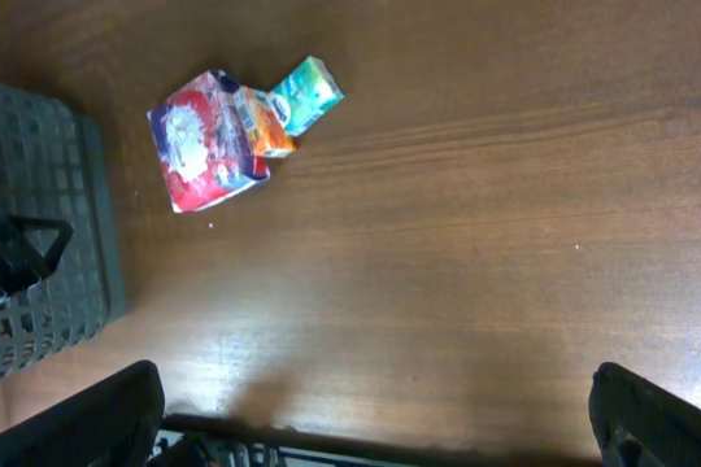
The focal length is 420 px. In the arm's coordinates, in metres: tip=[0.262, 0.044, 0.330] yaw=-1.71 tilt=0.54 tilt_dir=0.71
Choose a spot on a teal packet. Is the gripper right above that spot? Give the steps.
Teal packet: at (305, 95)
Going straight down, the gripper lands at: (516, 243)
Offset right in the image ≈ -0.217 m
Offset up in the image ≈ 0.152 m
Image right, in the arm's axes = (cos(yaw), sin(yaw)) = (cos(-1.71), sin(-1.71)) = (-0.139, -0.990)
Image up, in the arm's axes = (-sin(yaw), cos(yaw)) = (0.990, -0.139)
Move = offset right × image right + offset up × image up = -0.217 × (-0.139, -0.990) + 0.152 × (0.990, -0.139) = (0.181, 0.194) m
Target = tip + move = (0.262, 0.044) + (0.181, 0.194) = (0.443, 0.238) m
Distance to move = √(0.181² + 0.194²) = 0.265 m
Lined up (within 0.02 m)? 0.265 ≥ 0.02, so no
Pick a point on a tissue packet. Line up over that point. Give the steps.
Tissue packet: at (210, 166)
Going straight down, the gripper lands at: (516, 243)
Offset right in the image ≈ -0.330 m
Offset up in the image ≈ 0.077 m
Image right, in the arm's axes = (cos(yaw), sin(yaw)) = (cos(-1.71), sin(-1.71)) = (-0.139, -0.990)
Image up, in the arm's axes = (-sin(yaw), cos(yaw)) = (0.990, -0.139)
Move = offset right × image right + offset up × image up = -0.330 × (-0.139, -0.990) + 0.077 × (0.990, -0.139) = (0.122, 0.316) m
Target = tip + move = (0.262, 0.044) + (0.122, 0.316) = (0.384, 0.360) m
Distance to move = √(0.122² + 0.316²) = 0.339 m
Lined up to begin with (within 0.02 m)? 0.339 ≥ 0.02, so no
